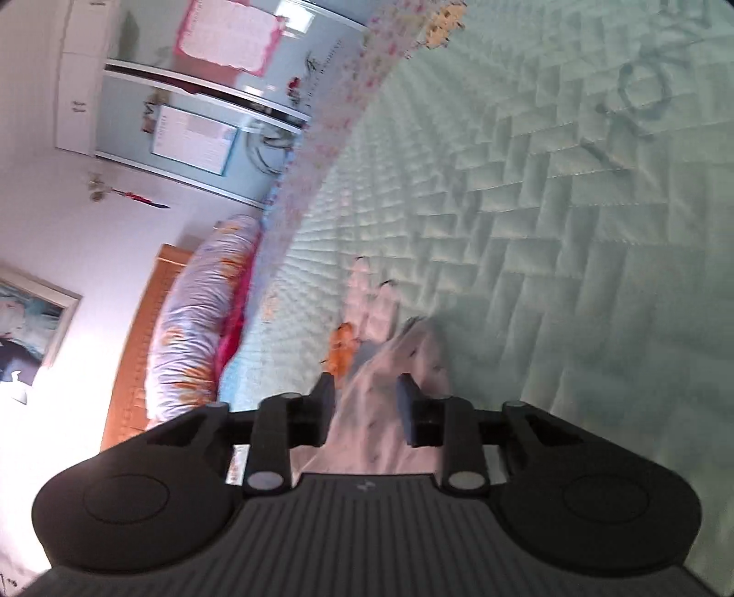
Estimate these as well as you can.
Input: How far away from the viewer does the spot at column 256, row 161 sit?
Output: Approximately 2183 mm.
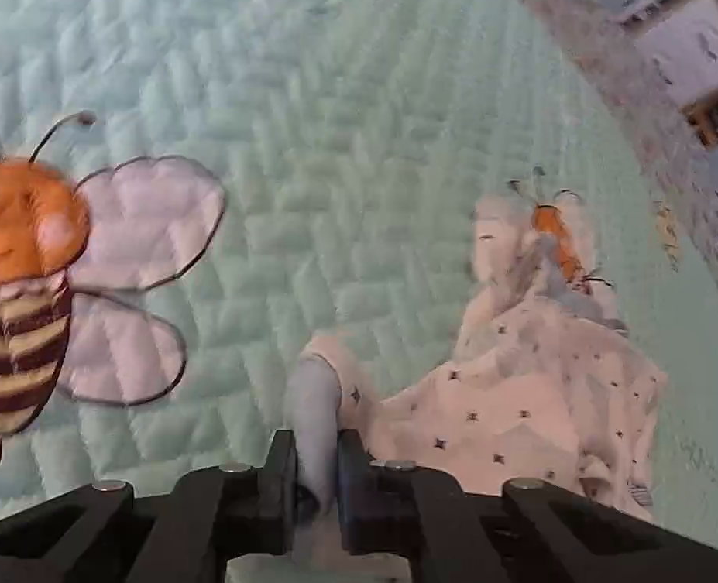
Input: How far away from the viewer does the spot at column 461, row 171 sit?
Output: Approximately 341 mm.
